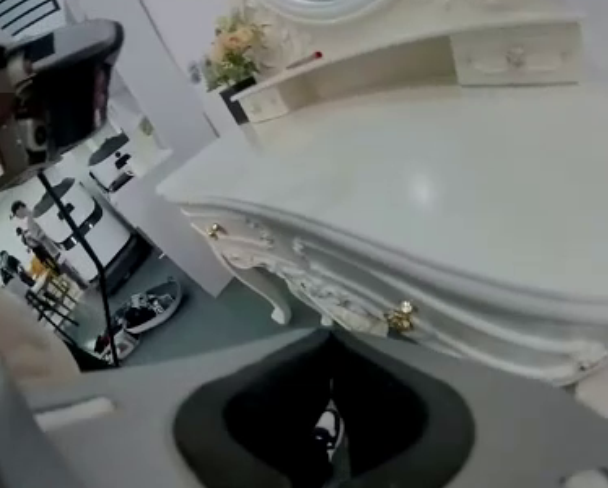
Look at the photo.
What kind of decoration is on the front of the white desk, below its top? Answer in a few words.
Ornate carved scrollwork
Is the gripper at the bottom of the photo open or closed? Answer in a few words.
It looks open
10 cm: is point <316, 140> farther than that from the camera? Reply YES or NO.
YES
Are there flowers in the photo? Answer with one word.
Yes
